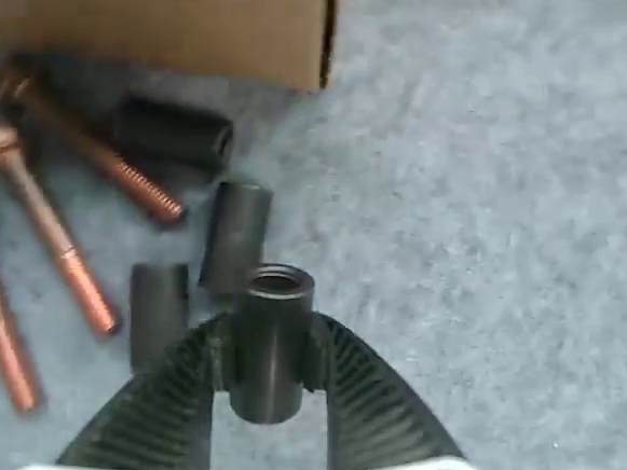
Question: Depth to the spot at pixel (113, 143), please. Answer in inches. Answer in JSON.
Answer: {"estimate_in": 6.5}

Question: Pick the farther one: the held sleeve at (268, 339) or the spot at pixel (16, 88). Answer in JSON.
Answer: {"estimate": "spot at pixel (16, 88)"}

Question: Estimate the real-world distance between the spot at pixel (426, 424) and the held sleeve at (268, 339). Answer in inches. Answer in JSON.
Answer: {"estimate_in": 1.6}

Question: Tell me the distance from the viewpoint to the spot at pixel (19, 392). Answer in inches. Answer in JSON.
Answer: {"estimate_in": 6.2}

